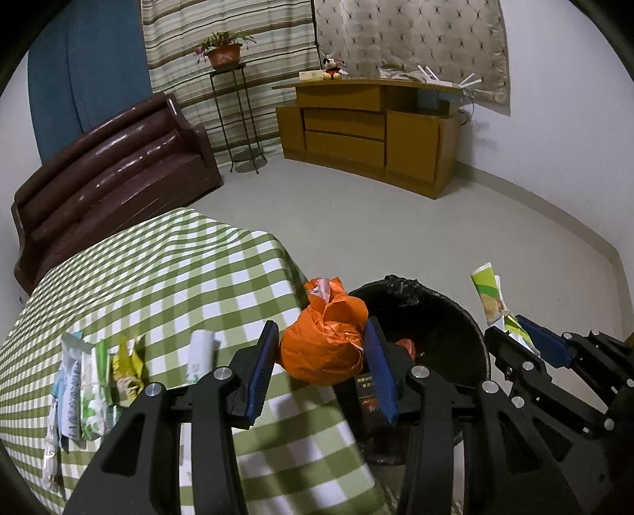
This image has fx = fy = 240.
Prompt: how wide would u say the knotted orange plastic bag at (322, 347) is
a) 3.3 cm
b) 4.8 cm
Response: a

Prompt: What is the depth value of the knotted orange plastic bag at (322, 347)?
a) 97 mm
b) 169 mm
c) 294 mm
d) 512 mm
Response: a

